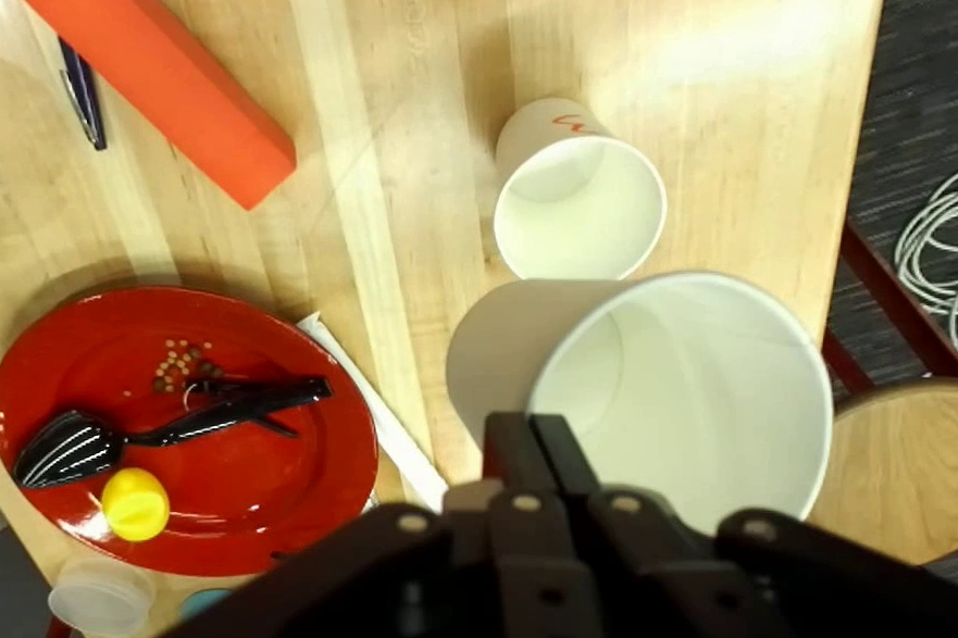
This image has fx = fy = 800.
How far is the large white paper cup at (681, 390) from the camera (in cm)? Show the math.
Actual span ≈ 10.1 cm
Edges: (471, 309), (828, 447)
Span in pixels = √((828 - 471)² + (447 - 309)²) = 383 px
Distance from the camera = focal length × actual span / span in pixels = 800 × 10.1 / 383 = 21.1 cm
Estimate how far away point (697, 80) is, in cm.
41.2
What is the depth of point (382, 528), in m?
0.116
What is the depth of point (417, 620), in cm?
12.0
